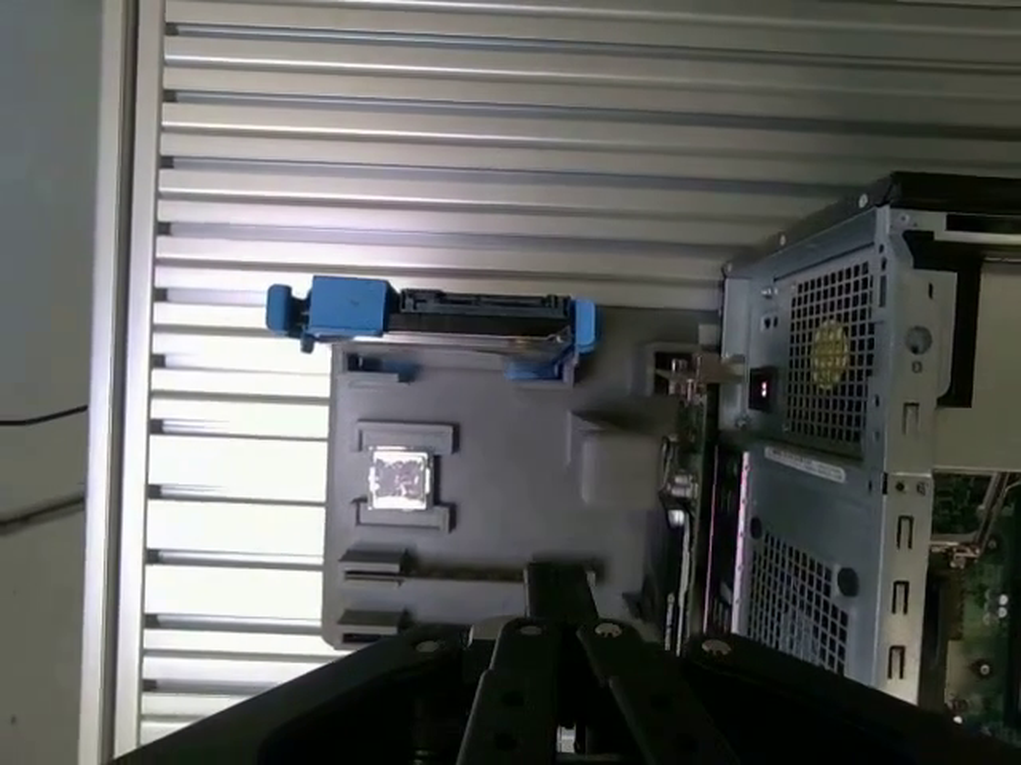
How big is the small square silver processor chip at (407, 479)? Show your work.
Physical span: about 3.5 cm
Endpoints: (369, 479), (431, 479)
Span in the image = 431 - 369 = 62 px
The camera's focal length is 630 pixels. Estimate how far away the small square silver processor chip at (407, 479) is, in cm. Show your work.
Distance from the camera = focal length * physical span / span in the image = 630 * 3.5 / 62 = 35.6 cm
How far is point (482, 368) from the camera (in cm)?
36.8
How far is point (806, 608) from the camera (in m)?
0.256
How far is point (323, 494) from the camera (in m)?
0.376
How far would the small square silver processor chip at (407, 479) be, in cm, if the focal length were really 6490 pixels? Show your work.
Distance from the camera = focal length * physical span / span in the image = 6490 * 3.5 / 62 = 366.4 cm
